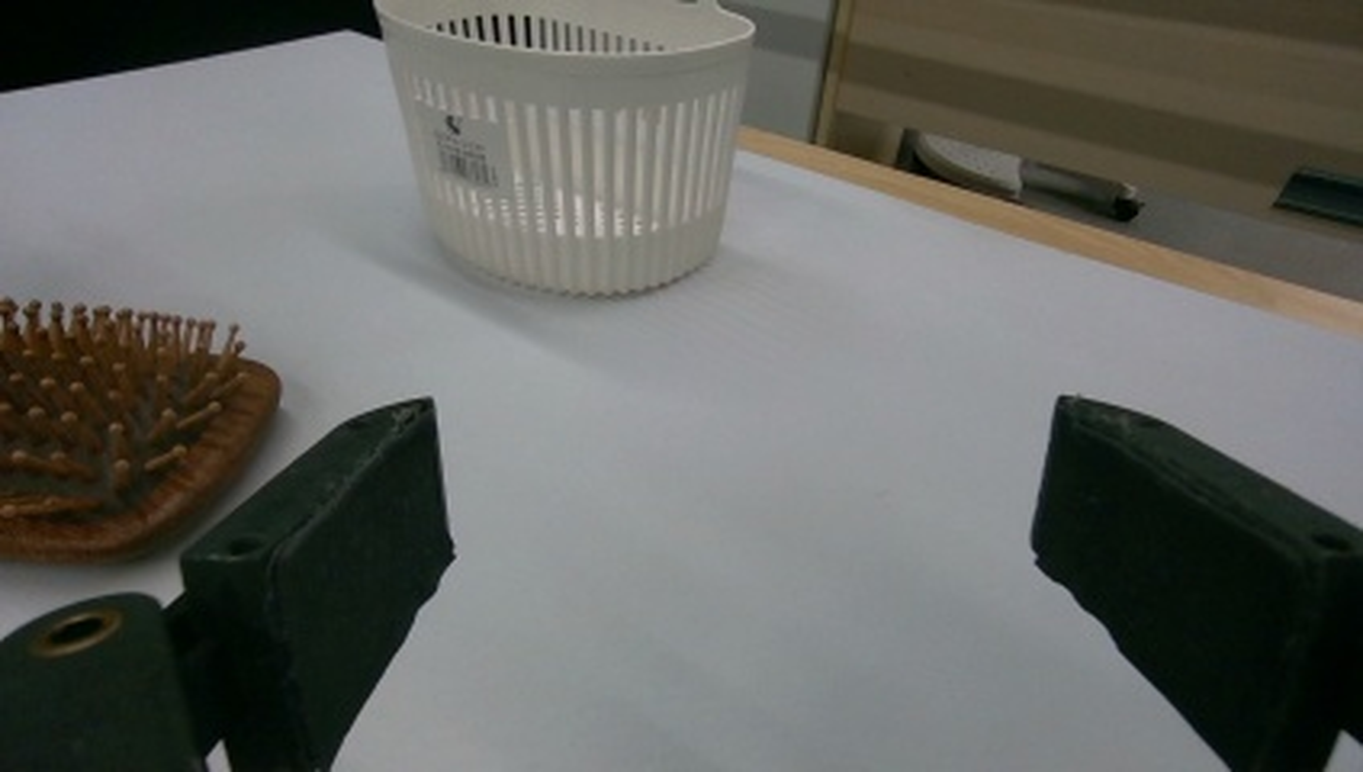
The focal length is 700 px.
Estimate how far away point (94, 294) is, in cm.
28.5
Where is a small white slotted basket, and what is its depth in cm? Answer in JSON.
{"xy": [570, 98], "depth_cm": 24.4}
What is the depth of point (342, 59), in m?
0.556
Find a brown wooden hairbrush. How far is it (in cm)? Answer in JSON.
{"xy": [133, 410], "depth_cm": 20.2}
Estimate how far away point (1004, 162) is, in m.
1.837
